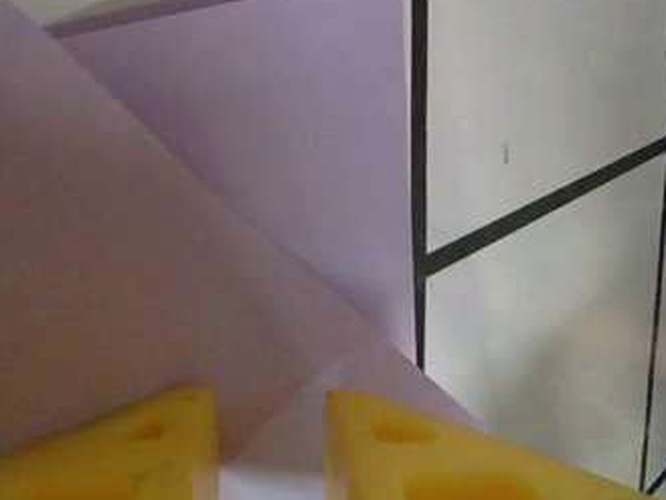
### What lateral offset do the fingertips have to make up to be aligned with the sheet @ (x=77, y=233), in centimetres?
1.9 cm to the left.

